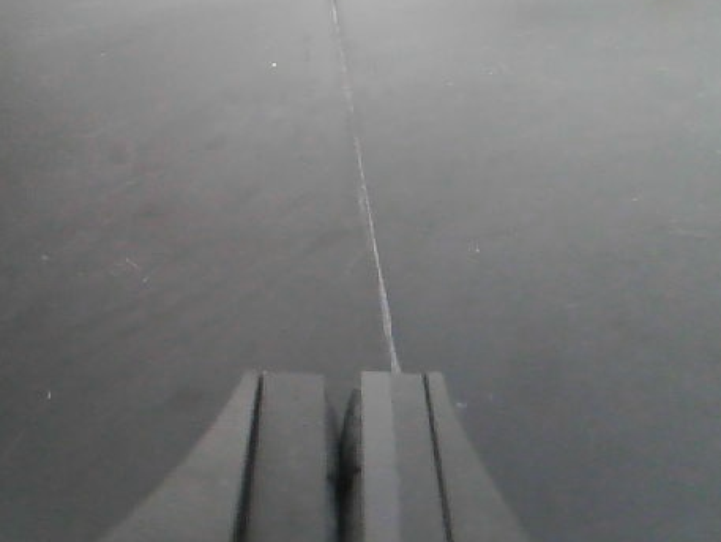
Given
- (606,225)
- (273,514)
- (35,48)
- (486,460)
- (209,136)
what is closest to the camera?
(273,514)

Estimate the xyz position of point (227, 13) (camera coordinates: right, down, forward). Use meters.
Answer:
(-0.110, -0.214, 0.637)

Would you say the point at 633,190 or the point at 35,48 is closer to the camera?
the point at 633,190

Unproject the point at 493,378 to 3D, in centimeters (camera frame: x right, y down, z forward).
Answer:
(5.1, 4.1, 30.3)

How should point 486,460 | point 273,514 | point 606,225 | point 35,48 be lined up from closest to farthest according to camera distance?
1. point 273,514
2. point 486,460
3. point 606,225
4. point 35,48

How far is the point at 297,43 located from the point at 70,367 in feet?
1.123

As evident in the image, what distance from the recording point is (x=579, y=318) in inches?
12.92

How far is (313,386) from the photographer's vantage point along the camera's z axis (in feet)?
0.358

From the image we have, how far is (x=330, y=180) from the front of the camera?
0.423 meters

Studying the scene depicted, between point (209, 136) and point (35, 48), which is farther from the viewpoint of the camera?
point (35, 48)

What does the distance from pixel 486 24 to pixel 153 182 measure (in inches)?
11.55

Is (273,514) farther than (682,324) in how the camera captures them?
No

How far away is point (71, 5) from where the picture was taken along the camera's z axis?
664 millimetres

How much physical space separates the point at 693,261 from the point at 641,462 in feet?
0.392

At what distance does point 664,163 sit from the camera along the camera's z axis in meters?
0.418

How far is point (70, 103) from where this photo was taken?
0.514m

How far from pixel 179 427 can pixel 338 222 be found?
141 millimetres

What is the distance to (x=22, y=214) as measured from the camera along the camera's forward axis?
41.2 cm

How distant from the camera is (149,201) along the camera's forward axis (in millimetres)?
417

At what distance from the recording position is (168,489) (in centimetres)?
8.8

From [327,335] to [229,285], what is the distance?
5.8 centimetres

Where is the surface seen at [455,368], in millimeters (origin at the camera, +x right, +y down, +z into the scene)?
(37, 38, 309)

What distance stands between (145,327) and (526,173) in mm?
212
